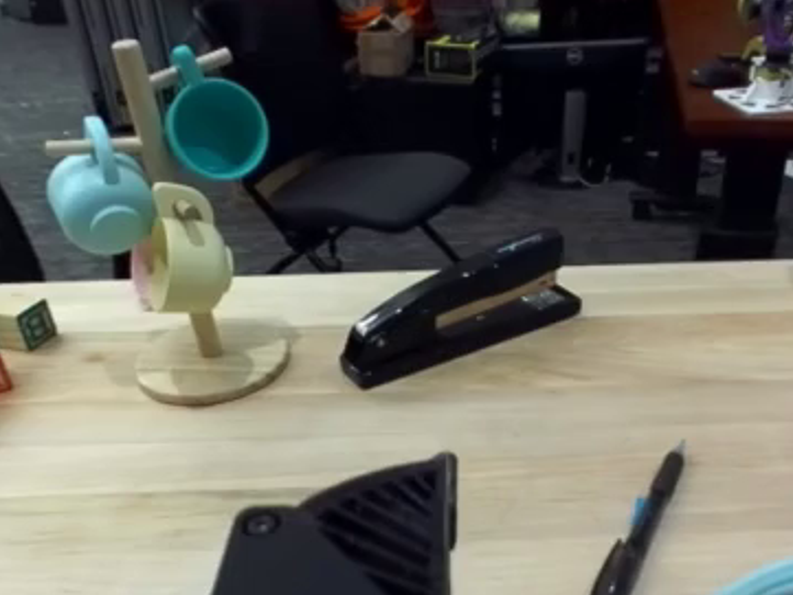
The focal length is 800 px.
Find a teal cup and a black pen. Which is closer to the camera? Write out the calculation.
Teal cup: at (216, 121), depth ≈ 46.8 cm
Black pen: at (622, 567), depth ≈ 38.5 cm
Compare the depths: 38.5 < 46.8
Closer: black pen
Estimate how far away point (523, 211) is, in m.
2.774
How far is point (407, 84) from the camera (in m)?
2.622
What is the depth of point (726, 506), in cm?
42.8
